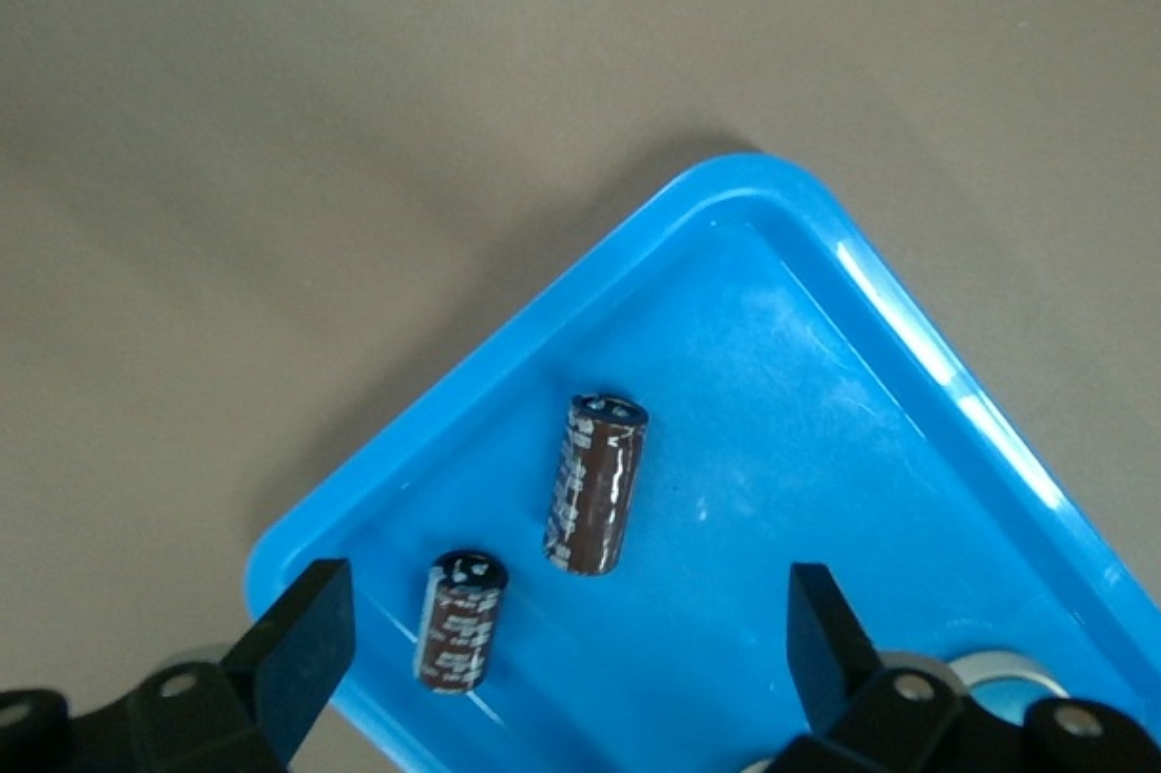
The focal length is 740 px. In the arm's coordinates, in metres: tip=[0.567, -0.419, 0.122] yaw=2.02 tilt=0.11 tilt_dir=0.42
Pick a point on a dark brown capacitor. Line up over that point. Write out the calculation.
Dark brown capacitor: at (604, 434)
Going straight down, the gripper lands at: (588, 447)
Error right in the image ≈ 0.006 m
Error up in the image ≈ 0.005 m
Image right, in the arm's axes = (cos(yaw), sin(yaw)) = (cos(2.02), sin(2.02)) = (-0.434, 0.901)
Image up, in the arm's axes = (-sin(yaw), cos(yaw)) = (-0.901, -0.434)
Move = error right · image right + error up · image up = 0.006 · (-0.434, 0.901) + 0.005 · (-0.901, -0.434) = (-0.007, 0.003) m
Goal = tip + move = (0.567, -0.419) + (-0.007, 0.003) = (0.560, -0.416) m
Length of the move = √((-0.007)² + 0.003²) = 0.008 m
Lined up to begin with (within 0.02 m)? 0.008 < 0.02, so yes
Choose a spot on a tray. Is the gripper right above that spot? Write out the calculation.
Tray: at (825, 434)
Going straight down, the gripper lands at: (588, 447)
Error right in the image ≈ 0.091 m
Error up in the image ≈ -0.007 m
Image right, in the arm's axes = (cos(yaw), sin(yaw)) = (cos(2.02), sin(2.02)) = (-0.434, 0.901)
Image up, in the arm's axes = (-sin(yaw), cos(yaw)) = (-0.901, -0.434)
Move = error right · image right + error up · image up = 0.091 · (-0.434, 0.901) + (-0.007) · (-0.901, -0.434) = (-0.033, 0.085) m
Goal = tip + move = (0.567, -0.419) + (-0.033, 0.085) = (0.534, -0.334) m
Length of the move = √((-0.033)² + 0.085²) = 0.091 m
Lined up (within 0.02 m)? 0.091 ≥ 0.02, so no
